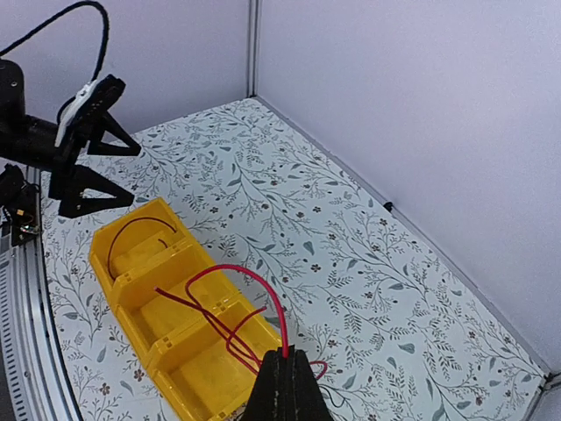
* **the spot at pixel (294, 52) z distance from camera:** 29.0in
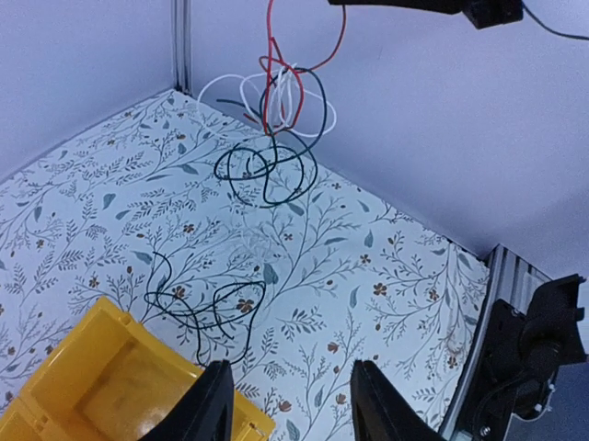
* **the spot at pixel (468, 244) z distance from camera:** 19.2in
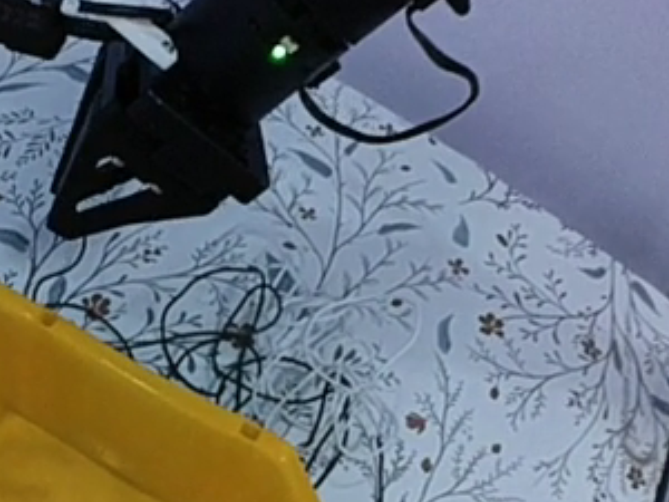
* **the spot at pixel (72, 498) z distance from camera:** 11.8in
